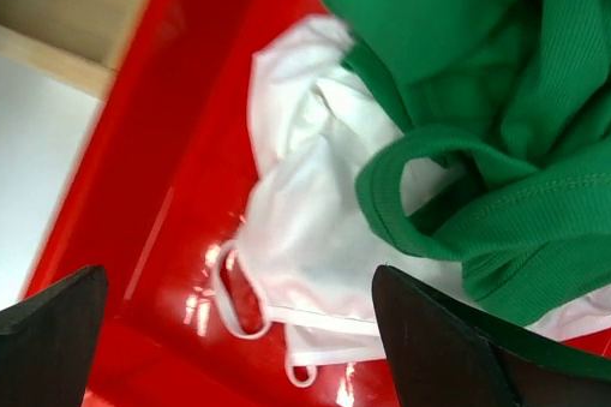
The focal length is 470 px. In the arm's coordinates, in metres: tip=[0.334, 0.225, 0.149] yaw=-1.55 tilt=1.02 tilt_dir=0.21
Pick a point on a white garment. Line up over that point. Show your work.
White garment: pixel (309, 252)
Going straight down, the gripper lands at: (297, 276)
Gap right in the picture ~ 0.007 m
Gap up in the picture ~ 0.012 m
Picture right, in the arm's axes = (cos(yaw), sin(yaw)) = (cos(-1.55), sin(-1.55)) = (0.021, -1.000)
Picture up, in the arm's axes = (-sin(yaw), cos(yaw)) = (1.000, 0.021)
Move = gap right * picture right + gap up * picture up = 0.007 * (0.021, -1.000) + 0.012 * (1.000, 0.021) = (0.012, -0.007) m
New position = tip + move = (0.334, 0.225) + (0.012, -0.007) = (0.346, 0.218) m
Length of the move = sqrt(0.012**2 + (-0.007)**2) = 0.014 m
Already lined up (within 0.02 m)? 0.014 < 0.02, so yes
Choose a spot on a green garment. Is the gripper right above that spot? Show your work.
Green garment: pixel (487, 24)
Going straight down, the gripper lands at: (297, 276)
Gap right in the picture ~ 0.090 m
Gap up in the picture ~ 0.104 m
Picture right, in the arm's axes = (cos(yaw), sin(yaw)) = (cos(-1.55), sin(-1.55)) = (0.021, -1.000)
Picture up, in the arm's axes = (-sin(yaw), cos(yaw)) = (1.000, 0.021)
Move = gap right * picture right + gap up * picture up = 0.090 * (0.021, -1.000) + 0.104 * (1.000, 0.021) = (0.106, -0.088) m
New position = tip + move = (0.334, 0.225) + (0.106, -0.088) = (0.440, 0.137) m
Length of the move = sqrt(0.106**2 + (-0.088)**2) = 0.138 m
Lined up (within 0.02 m)? 0.138 >= 0.02, so no
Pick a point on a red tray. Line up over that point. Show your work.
Red tray: pixel (203, 397)
Going straight down, the gripper lands at: (297, 276)
Gap right in the picture ~ -0.055 m
Gap up in the picture ~ -0.067 m
Picture right, in the arm's axes = (cos(yaw), sin(yaw)) = (cos(-1.55), sin(-1.55)) = (0.021, -1.000)
Picture up, in the arm's axes = (-sin(yaw), cos(yaw)) = (1.000, 0.021)
Move = gap right * picture right + gap up * picture up = -0.055 * (0.021, -1.000) + (-0.067) * (1.000, 0.021) = (-0.068, 0.054) m
New position = tip + move = (0.334, 0.225) + (-0.068, 0.054) = (0.266, 0.279) m
Length of the move = sqrt((-0.068)**2 + 0.054**2) = 0.087 m
Already lined up (within 0.02 m)? 0.087 >= 0.02, so no
